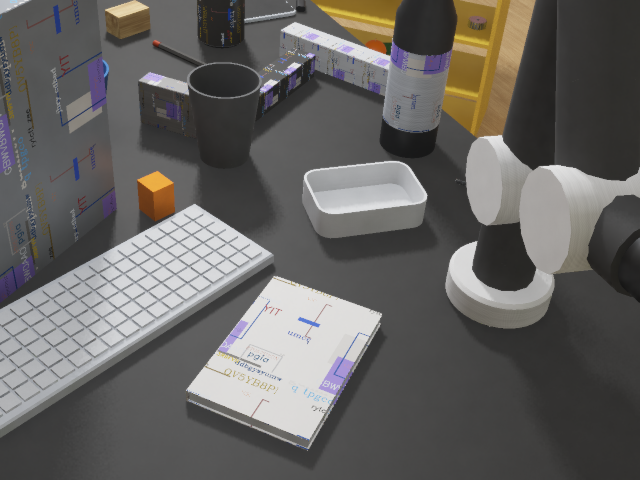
The keyboard near (115, 307) lies at roughly 88 cm from the camera.
As the crow flies, the spot at pixel (112, 259) to the keyboard near (115, 307) is 7 cm.
Out of the spot at pixel (143, 326) and the spot at pixel (244, 126), closest to the camera is the spot at pixel (143, 326).
